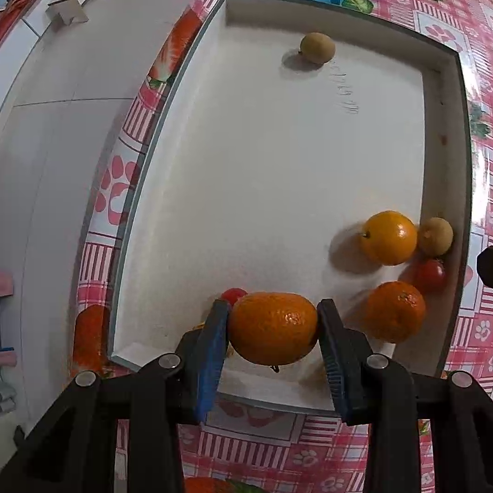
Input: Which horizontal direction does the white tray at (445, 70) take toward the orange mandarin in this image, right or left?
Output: left
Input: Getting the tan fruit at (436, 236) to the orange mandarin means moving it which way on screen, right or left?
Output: left
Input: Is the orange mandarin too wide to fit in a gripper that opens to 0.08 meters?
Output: no
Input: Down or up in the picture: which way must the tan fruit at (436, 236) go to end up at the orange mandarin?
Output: down
